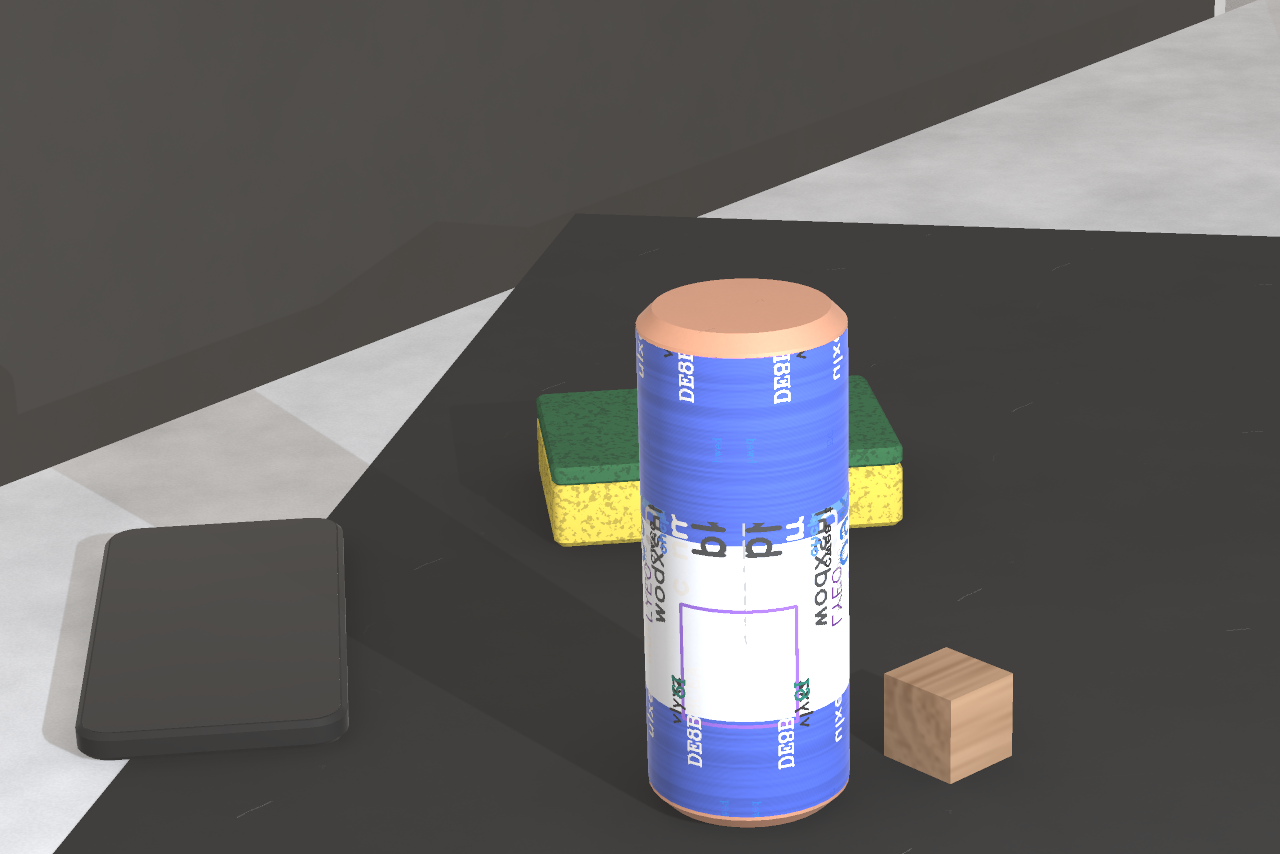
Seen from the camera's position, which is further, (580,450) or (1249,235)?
(1249,235)

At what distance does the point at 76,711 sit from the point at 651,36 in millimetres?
881

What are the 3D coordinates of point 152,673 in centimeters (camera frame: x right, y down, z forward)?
(-13.8, 7.0, 87.5)

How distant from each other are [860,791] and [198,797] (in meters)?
0.175

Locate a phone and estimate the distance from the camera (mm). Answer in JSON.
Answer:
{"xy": [217, 641], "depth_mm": 895}

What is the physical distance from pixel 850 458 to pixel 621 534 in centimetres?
7.6

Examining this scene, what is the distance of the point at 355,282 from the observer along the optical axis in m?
1.535

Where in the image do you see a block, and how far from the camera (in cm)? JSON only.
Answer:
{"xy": [948, 715], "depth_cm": 80.9}

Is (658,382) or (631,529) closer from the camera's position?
(658,382)

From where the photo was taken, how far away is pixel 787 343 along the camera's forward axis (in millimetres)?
750

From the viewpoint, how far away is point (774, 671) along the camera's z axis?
0.776 metres

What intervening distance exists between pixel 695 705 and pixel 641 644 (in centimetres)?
12.3

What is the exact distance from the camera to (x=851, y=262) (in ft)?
4.128

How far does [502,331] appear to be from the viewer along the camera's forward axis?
118.6 centimetres

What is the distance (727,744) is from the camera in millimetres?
783

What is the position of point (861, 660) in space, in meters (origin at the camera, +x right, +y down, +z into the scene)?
(0.064, 0.067, 0.891)

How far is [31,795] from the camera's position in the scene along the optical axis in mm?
824

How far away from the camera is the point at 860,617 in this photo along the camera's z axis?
3.017 feet

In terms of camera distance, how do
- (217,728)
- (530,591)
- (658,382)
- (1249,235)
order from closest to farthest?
(658,382) < (217,728) < (530,591) < (1249,235)
